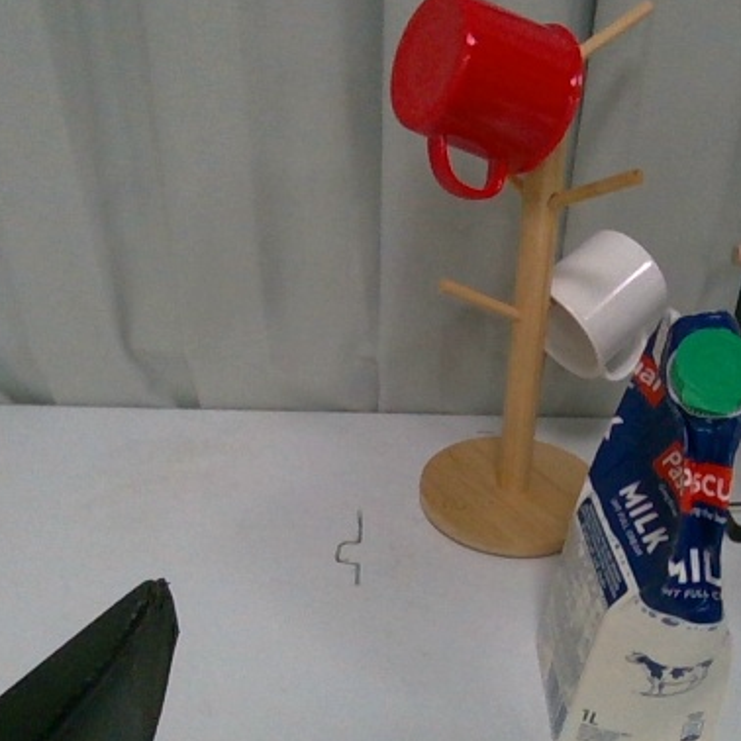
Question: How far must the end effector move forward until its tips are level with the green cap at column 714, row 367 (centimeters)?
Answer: Along the tool axis, the green cap at column 714, row 367 sits beyond the tool tip by 17.5 centimeters.

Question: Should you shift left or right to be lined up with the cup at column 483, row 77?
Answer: Relative to the end effector, the cup at column 483, row 77 falls on the right.

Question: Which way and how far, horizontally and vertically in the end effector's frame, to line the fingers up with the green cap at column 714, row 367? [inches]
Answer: The sideways and vertical offset from the gripper's axis to the green cap at column 714, row 367 is 4.0 inches to the right and 2.1 inches down.

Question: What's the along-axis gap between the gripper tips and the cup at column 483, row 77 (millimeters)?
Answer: The along-axis distance from the fingertips to the cup at column 483, row 77 works out to 304 millimeters.

